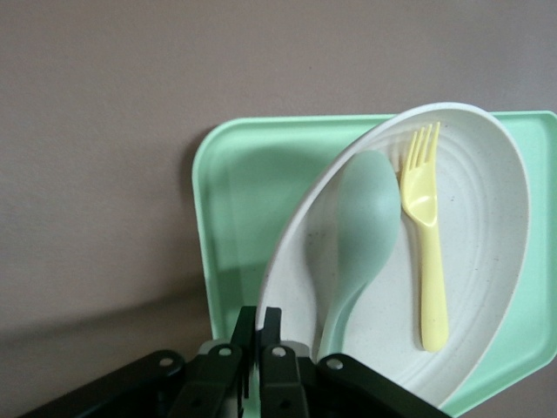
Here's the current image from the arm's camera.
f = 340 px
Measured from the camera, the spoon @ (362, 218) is 0.154m away.
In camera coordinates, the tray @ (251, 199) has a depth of 0.210m.
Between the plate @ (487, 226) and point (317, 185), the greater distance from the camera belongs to the plate @ (487, 226).
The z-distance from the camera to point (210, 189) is 0.199m.
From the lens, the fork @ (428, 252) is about 0.201m away.
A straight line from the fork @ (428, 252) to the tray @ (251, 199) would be 0.111m long.
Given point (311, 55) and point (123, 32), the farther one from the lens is point (311, 55).
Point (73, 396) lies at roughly 0.096m from the camera.
